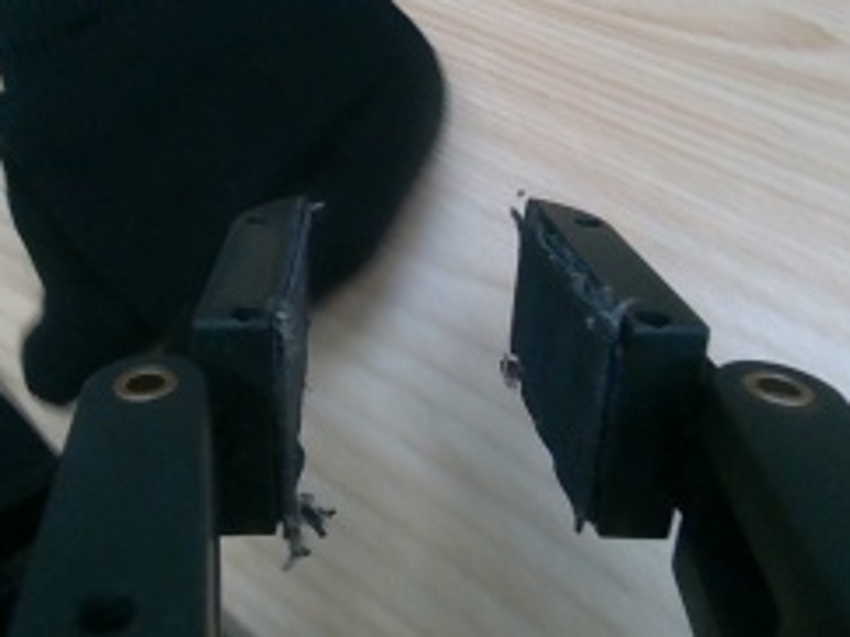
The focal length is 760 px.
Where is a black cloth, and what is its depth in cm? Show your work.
Pixel: (222, 75)
Edges: (11, 200), (426, 42)
Size in pixels = sqrt((426 - 11)^2 + (200 - 42)^2) = 444 px
Physical size ≈ 9.8 cm
Depth = focal length * physical size / size in pixels = 760 * 9.8 / 444 = 16.8 cm
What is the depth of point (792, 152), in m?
0.167
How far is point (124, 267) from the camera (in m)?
0.139
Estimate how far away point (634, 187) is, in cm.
16.5
